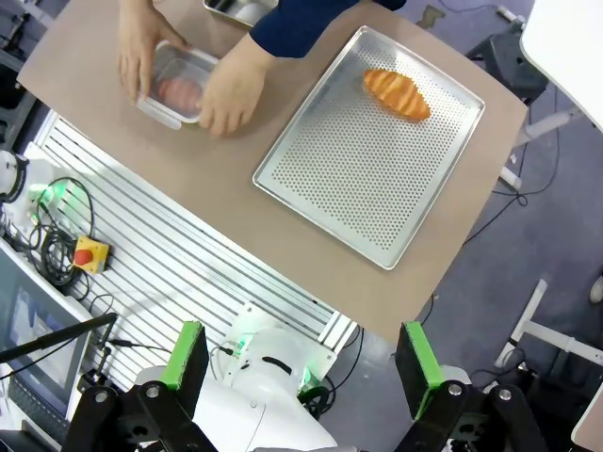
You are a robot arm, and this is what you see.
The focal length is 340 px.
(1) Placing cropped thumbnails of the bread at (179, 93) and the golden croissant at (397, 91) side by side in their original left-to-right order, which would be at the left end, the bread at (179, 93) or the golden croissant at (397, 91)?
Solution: the bread
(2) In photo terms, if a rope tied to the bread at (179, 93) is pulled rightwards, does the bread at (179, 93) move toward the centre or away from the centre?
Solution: toward the centre
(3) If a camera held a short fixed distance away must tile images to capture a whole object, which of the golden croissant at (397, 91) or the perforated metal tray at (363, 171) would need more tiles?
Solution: the perforated metal tray
